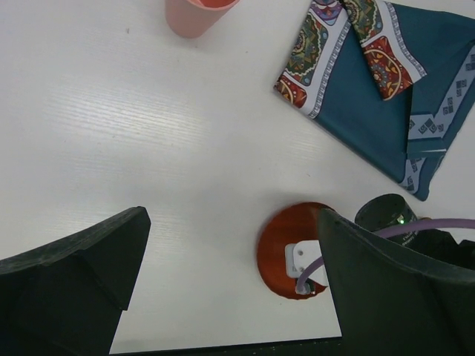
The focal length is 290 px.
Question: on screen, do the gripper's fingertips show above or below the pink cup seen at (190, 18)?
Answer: Below.

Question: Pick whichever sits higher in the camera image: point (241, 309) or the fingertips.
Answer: The fingertips.

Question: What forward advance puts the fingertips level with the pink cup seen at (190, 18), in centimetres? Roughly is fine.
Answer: 27 cm.

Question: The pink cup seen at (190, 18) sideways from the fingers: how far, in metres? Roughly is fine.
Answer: 0.06 m left.

